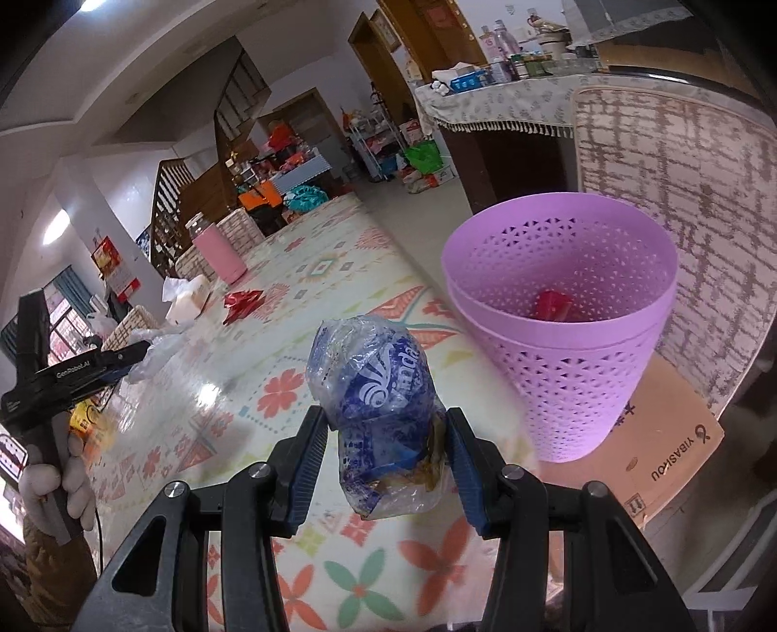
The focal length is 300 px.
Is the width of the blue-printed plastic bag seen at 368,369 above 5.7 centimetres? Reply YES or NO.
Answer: NO
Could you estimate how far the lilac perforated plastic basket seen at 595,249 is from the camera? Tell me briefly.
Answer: Looks like 26.1 centimetres.
